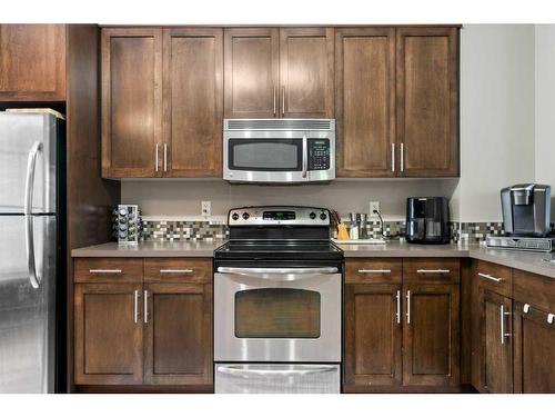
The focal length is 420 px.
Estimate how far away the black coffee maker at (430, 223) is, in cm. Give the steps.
Opposite edges: (427, 196), (427, 243)
Physical span ~ 29.4 cm
Span in pixels = 243 - 196 = 47 px
Distance from the camera = focal length * physical span / span in pixels = 420 * 29.4 / 47 = 262.7 cm
